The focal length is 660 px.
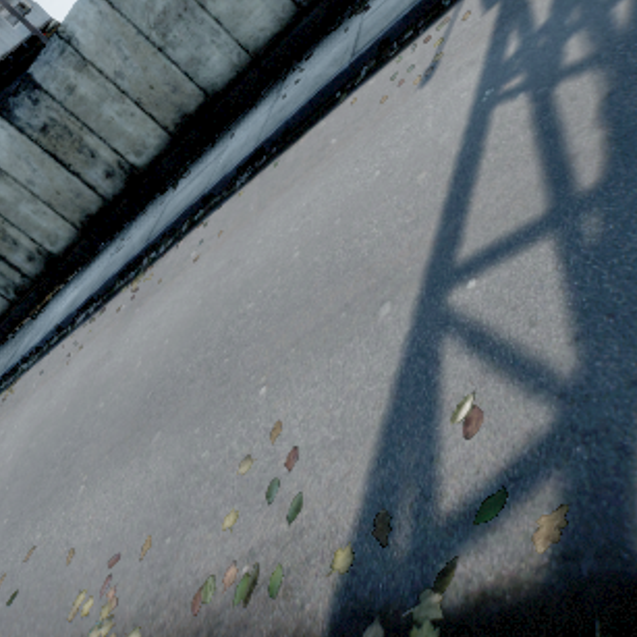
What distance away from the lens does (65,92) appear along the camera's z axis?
12577 mm

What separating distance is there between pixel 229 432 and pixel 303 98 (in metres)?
5.83

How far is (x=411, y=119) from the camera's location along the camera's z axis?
20.1ft

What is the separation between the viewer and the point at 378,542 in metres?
3.05

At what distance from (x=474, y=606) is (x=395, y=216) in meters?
3.15

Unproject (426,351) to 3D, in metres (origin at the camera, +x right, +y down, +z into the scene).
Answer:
(0.57, 0.18, 3.70)

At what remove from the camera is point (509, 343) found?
3.26m

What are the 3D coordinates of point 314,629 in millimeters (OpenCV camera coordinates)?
(-31, 1371, 2989)

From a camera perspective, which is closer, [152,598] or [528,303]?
[528,303]

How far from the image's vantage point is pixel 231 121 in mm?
12354

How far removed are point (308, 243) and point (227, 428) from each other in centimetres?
199

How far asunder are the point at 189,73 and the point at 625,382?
36.3ft

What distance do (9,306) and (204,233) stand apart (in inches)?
404

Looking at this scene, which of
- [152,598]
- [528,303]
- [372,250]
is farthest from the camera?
[372,250]

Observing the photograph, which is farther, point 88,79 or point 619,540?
point 88,79

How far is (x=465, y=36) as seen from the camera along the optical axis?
6487 mm

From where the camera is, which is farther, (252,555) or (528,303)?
(252,555)

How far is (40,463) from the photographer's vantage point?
799cm

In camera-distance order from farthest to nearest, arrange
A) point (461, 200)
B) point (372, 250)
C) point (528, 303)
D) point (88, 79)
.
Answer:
point (88, 79), point (372, 250), point (461, 200), point (528, 303)

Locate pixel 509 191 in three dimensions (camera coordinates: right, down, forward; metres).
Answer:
(1.14, -0.77, 4.12)

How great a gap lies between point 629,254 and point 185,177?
10274mm

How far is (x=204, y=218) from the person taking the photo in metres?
9.93

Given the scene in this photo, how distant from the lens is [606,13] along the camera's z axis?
184 inches
